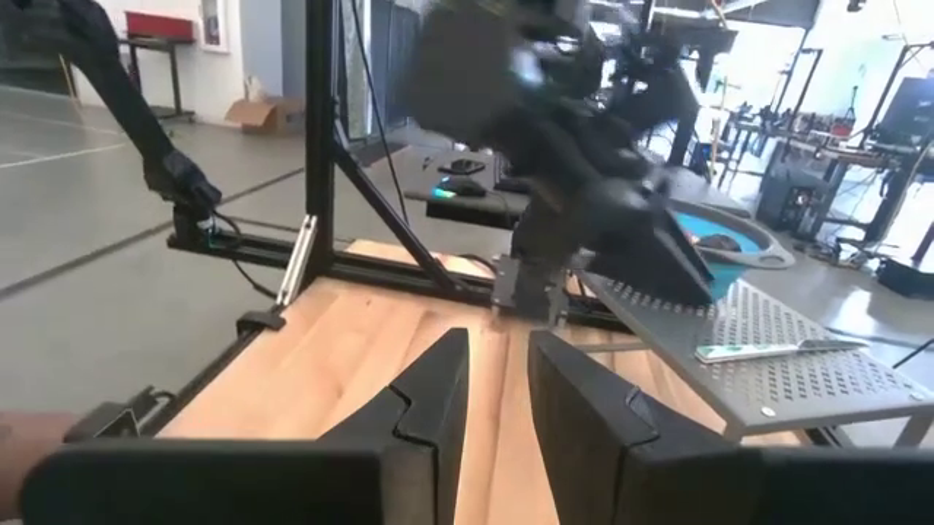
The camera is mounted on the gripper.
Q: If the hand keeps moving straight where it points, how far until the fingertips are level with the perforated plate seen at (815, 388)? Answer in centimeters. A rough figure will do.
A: 25 centimeters forward.
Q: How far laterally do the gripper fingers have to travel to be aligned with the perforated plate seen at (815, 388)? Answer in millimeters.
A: Looks like 296 millimeters right.
